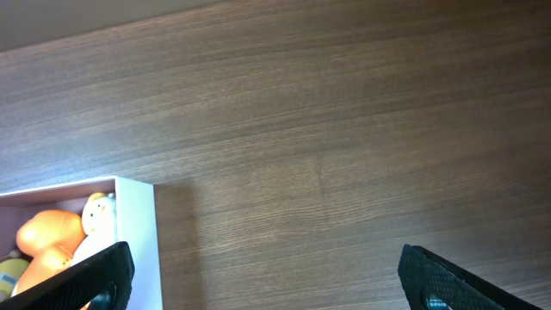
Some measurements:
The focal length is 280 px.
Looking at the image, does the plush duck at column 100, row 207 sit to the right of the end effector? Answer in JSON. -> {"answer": false}
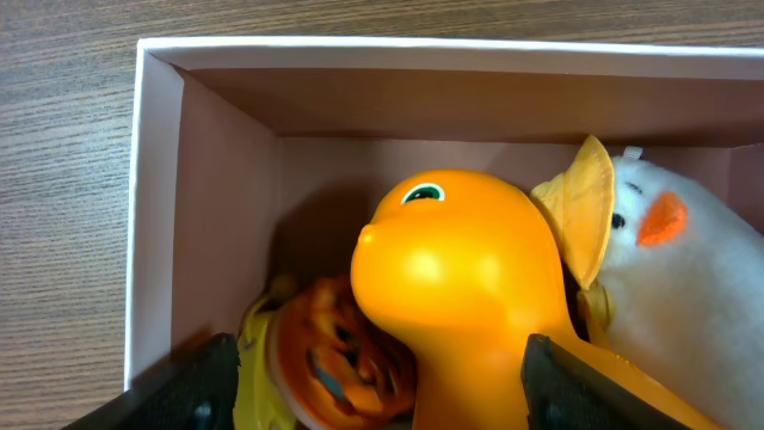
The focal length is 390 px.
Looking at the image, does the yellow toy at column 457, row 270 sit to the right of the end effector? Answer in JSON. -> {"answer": true}
